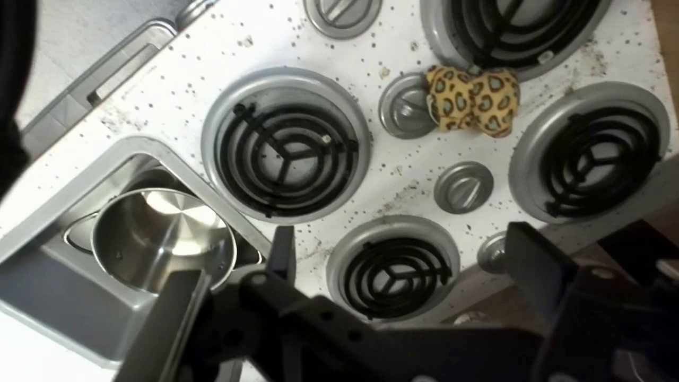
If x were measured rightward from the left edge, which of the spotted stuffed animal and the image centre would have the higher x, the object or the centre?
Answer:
The object.
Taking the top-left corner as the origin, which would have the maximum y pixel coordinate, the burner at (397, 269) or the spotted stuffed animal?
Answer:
The burner.
